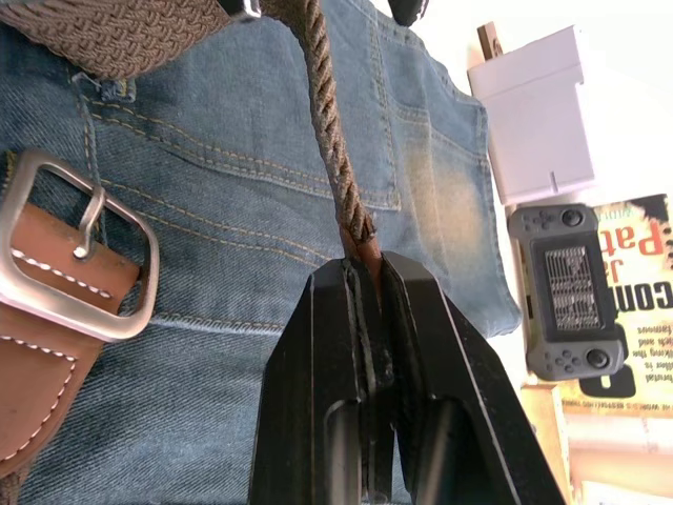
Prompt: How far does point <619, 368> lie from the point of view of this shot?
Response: 47.3 cm

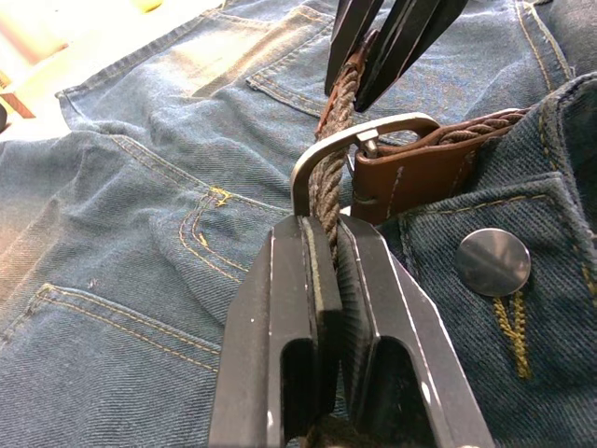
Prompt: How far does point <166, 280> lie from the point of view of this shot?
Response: 18.0 cm

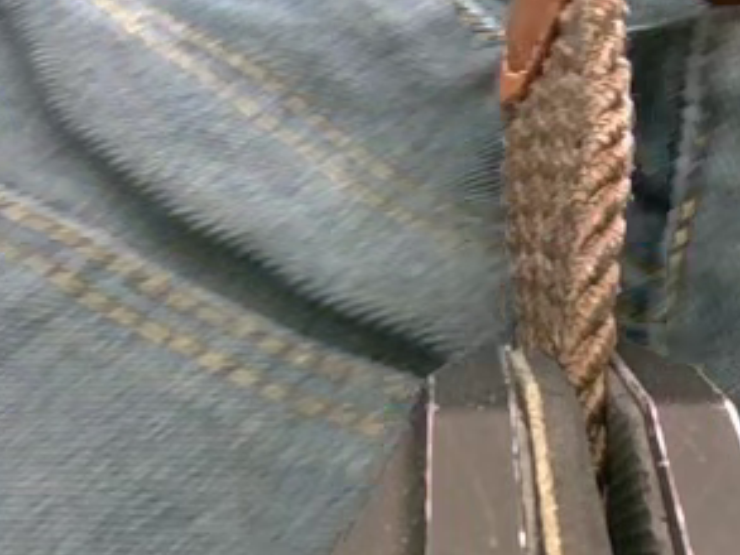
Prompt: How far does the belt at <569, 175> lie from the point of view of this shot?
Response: 9.5 cm

